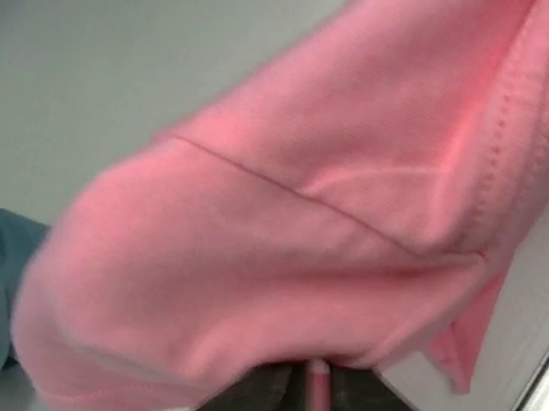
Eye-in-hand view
Prompt: Compute the depth of the pink cloth at column 369, row 174 in camera coordinates.
Response: About 105 millimeters from the camera.

